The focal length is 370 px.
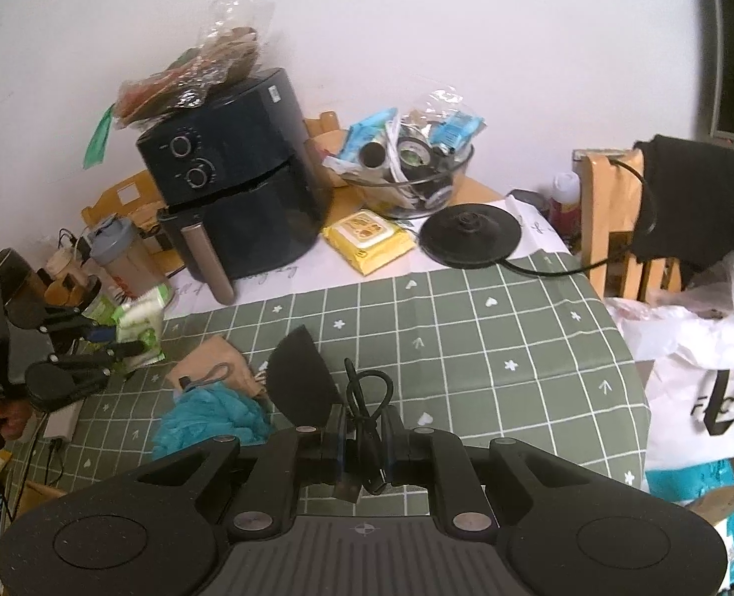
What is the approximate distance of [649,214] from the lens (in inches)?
15.64

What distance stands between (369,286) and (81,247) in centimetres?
84.7

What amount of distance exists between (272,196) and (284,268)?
129 millimetres

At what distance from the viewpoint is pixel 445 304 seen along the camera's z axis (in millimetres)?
462

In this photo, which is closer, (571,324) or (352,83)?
(571,324)

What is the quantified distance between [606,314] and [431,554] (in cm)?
44.1

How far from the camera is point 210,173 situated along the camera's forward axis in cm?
49.5

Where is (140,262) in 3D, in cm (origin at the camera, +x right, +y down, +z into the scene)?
(-36.8, -6.4, 52.8)

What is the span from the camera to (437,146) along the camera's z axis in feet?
1.773

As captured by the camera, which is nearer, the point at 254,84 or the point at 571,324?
the point at 571,324

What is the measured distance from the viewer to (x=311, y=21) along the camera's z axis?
606 mm

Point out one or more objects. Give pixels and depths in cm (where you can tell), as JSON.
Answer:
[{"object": "blue pouf", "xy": [215, 418], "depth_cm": 31.4}, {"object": "looped black cable", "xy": [367, 403]}]

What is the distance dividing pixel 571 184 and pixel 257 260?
65.3 centimetres

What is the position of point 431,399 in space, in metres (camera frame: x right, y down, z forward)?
(0.066, 0.104, 0.371)

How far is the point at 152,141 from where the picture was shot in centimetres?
45.9

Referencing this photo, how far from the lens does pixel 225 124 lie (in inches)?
17.95

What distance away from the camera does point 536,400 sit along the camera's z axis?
0.339m

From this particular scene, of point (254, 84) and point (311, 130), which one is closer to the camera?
point (254, 84)
